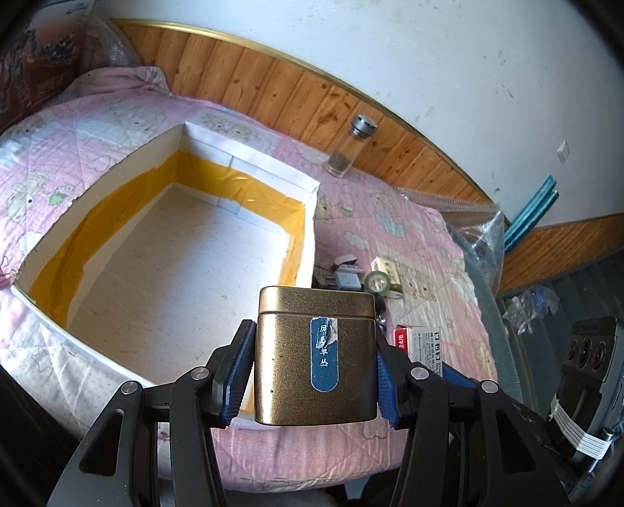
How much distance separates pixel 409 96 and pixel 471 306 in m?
0.631

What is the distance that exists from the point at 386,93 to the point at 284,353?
0.733 meters

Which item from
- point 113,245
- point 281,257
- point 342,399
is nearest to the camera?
point 342,399

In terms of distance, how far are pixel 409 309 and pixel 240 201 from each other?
1.193 feet

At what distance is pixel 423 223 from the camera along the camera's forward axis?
0.771 m

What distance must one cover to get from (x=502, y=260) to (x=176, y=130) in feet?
3.853

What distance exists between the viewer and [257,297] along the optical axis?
0.316m

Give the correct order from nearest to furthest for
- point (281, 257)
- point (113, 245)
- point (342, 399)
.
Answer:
point (342, 399), point (113, 245), point (281, 257)

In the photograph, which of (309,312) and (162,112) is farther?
(162,112)

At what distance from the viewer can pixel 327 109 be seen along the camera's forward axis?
628 millimetres

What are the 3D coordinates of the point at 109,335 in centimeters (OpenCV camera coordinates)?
(-21.2, 8.3, 18.9)

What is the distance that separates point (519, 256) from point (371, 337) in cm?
147.9

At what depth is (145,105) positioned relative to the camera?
0.459m

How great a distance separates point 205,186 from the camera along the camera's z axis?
1.148ft

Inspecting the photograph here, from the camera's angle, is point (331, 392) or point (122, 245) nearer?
point (331, 392)

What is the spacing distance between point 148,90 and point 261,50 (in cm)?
34.5

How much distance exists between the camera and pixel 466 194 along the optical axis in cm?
81.6

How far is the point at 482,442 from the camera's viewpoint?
42 millimetres

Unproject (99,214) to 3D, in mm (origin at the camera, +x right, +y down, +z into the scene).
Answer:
(-214, -42, 184)

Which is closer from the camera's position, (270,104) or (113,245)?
(113,245)

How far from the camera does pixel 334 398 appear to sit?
3.27 inches

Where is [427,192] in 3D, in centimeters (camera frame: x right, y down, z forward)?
(41.9, -22.4, 82.5)

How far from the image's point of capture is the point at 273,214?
37.6cm
